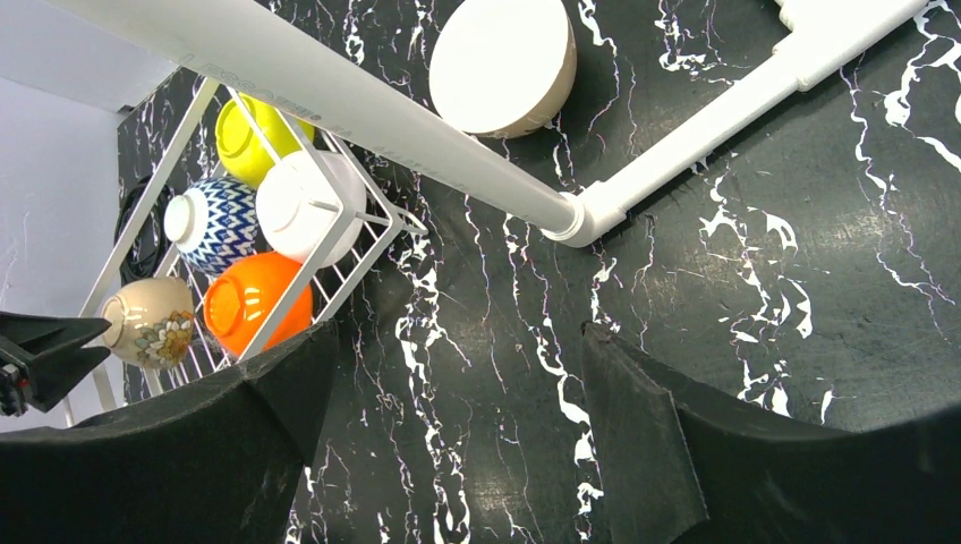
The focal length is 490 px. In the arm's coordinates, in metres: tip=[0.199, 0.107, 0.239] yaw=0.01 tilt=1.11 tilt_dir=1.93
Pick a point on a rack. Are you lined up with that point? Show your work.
Rack: at (389, 221)
Where the gripper would land, going straight down: (652, 338)
Gap right in the image: about -0.192 m
Gap up in the image: about 0.097 m
Image right, in the arm's axes = (cos(yaw), sin(yaw)) = (cos(0.01), sin(0.01)) = (1.000, 0.010)
Image up, in the arm's axes = (-sin(yaw), cos(yaw)) = (-0.010, 1.000)
Move = gap right * image right + gap up * image up = -0.192 * (1.000, 0.010) + 0.097 * (-0.010, 1.000) = (-0.193, 0.095) m
Target = tip + move = (0.199, 0.107) + (-0.193, 0.095) = (0.006, 0.202) m
Distance to move = sqrt((-0.193)^2 + 0.095^2) = 0.215 m
Lined up (within 0.02 m)? 0.215 >= 0.02, so no
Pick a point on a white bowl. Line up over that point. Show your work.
White bowl: at (505, 51)
Where the gripper would land, going straight down: (652, 338)
Gap right in the image: about -0.077 m
Gap up in the image: about 0.207 m
Image right, in the arm's axes = (cos(yaw), sin(yaw)) = (cos(0.01), sin(0.01)) = (1.000, 0.010)
Image up, in the arm's axes = (-sin(yaw), cos(yaw)) = (-0.010, 1.000)
Move = gap right * image right + gap up * image up = -0.077 * (1.000, 0.010) + 0.207 * (-0.010, 1.000) = (-0.079, 0.206) m
Target = tip + move = (0.199, 0.107) + (-0.079, 0.206) = (0.120, 0.313) m
Distance to move = sqrt((-0.079)^2 + 0.206^2) = 0.221 m
Lined up before moving (within 0.02 m)? 0.221 >= 0.02, so no
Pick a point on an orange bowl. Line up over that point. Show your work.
Orange bowl: at (245, 294)
Where the gripper would land, going straight down: (652, 338)
Gap right in the image: about -0.329 m
Gap up in the image: about 0.041 m
Image right, in the arm's axes = (cos(yaw), sin(yaw)) = (cos(0.01), sin(0.01)) = (1.000, 0.010)
Image up, in the arm's axes = (-sin(yaw), cos(yaw)) = (-0.010, 1.000)
Move = gap right * image right + gap up * image up = -0.329 * (1.000, 0.010) + 0.041 * (-0.010, 1.000) = (-0.329, 0.038) m
Target = tip + move = (0.199, 0.107) + (-0.329, 0.038) = (-0.130, 0.145) m
Distance to move = sqrt((-0.329)^2 + 0.038^2) = 0.331 m
Lined up before moving (within 0.02 m)? 0.331 >= 0.02, so no
